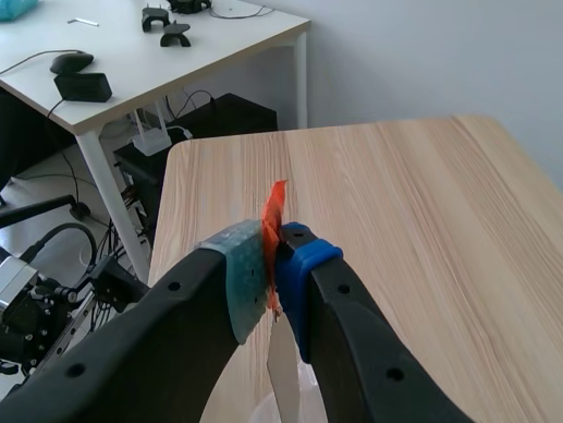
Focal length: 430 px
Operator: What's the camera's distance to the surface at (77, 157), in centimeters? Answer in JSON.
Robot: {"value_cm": 211.9}
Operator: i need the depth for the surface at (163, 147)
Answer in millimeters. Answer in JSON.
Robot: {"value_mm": 1234}
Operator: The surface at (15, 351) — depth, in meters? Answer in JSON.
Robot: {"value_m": 0.382}
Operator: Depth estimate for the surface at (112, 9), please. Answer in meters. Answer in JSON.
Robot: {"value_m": 1.360}
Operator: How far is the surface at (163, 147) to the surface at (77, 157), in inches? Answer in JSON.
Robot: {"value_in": 43.2}
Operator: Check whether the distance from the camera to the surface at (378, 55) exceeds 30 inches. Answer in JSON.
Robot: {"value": true}
